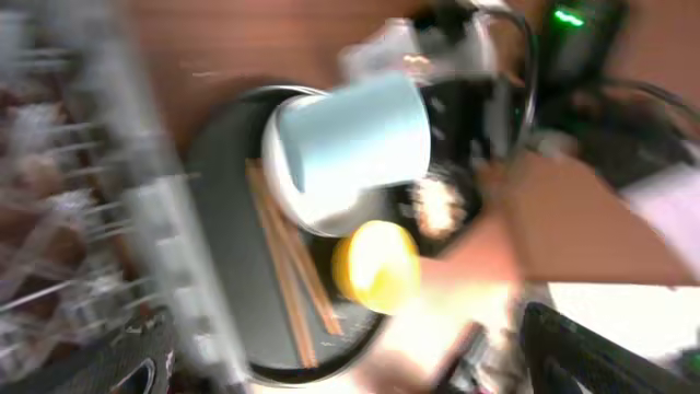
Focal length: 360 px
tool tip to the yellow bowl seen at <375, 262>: 16.8 inches.
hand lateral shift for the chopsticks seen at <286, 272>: 3.0 inches to the left.
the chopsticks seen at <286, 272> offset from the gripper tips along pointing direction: 10.4 inches.
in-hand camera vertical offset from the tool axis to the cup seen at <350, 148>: 0.2 inches up.
